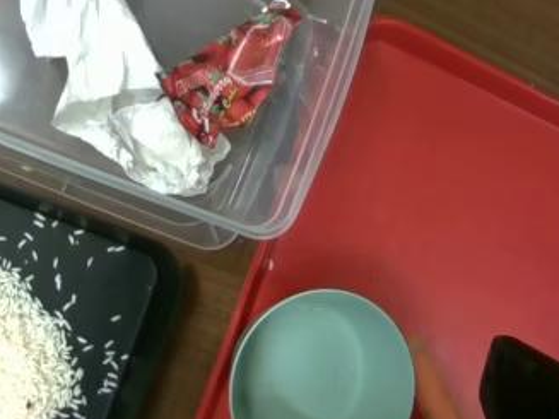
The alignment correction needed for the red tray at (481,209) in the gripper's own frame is 20.0 cm right and 14.1 cm down.
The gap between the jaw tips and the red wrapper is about 27.4 cm.
